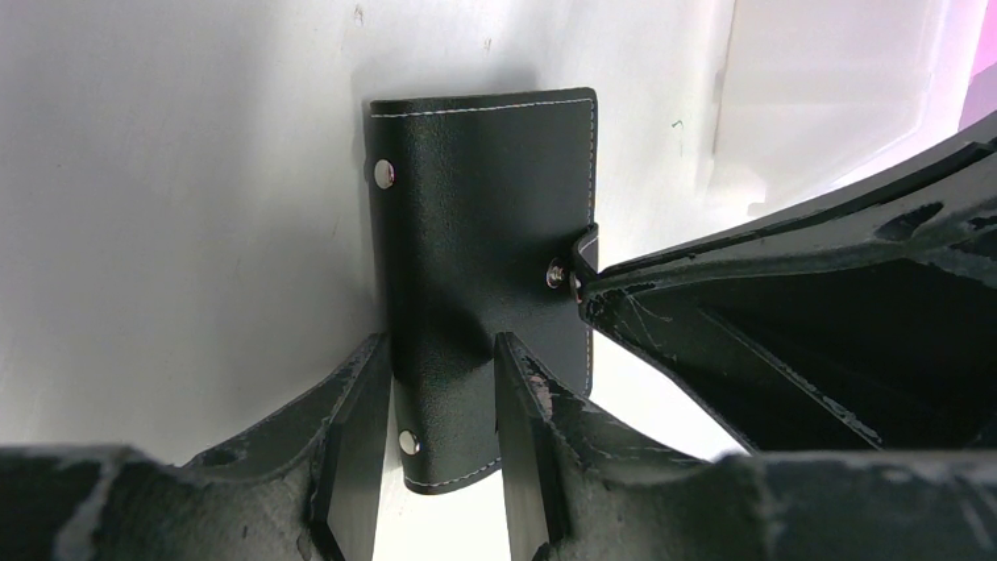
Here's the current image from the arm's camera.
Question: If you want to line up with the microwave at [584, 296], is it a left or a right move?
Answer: I can't find the microwave in this picture.

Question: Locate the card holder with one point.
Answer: [486, 219]

